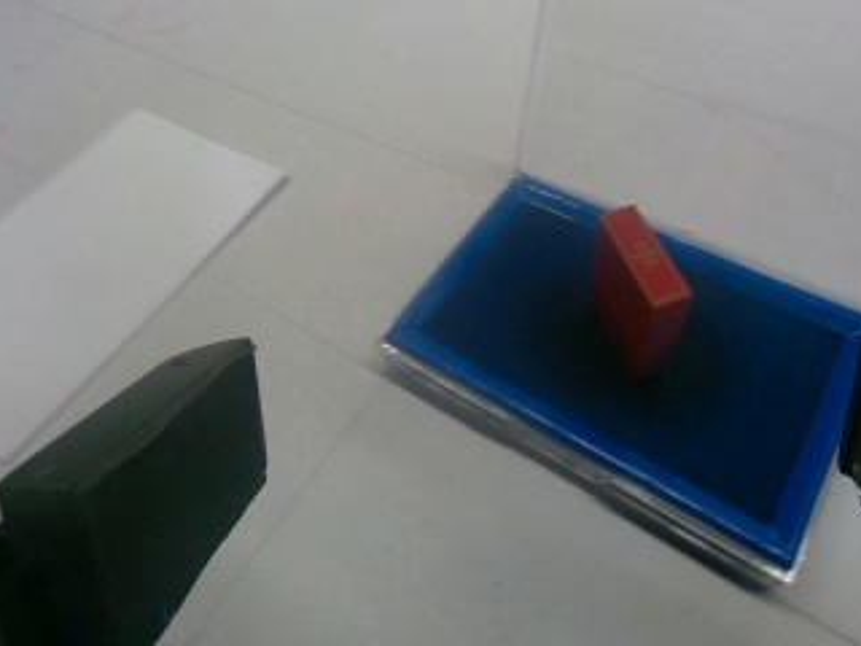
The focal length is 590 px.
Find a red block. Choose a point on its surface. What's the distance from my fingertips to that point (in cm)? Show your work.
Where the fingertips would meet: pixel (543, 356), depth ~ 11.2 cm
Red block: pixel (641, 292), depth ~ 14.4 cm
Forward = object depth - fingertip depth = 14.4 - 11.2 = 3.2 cm
Right of the fingertips ~ 2.7 cm
Down from the fingertips ~ -1.4 cm
Total distance = sqrt(forward**2 + right**2 + down**2) = sqrt(3.2**2 + 2.7**2 + (-1.4)**2) = 4.4 cm
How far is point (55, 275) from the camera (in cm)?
24.0
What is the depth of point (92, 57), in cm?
32.1
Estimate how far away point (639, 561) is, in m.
0.165
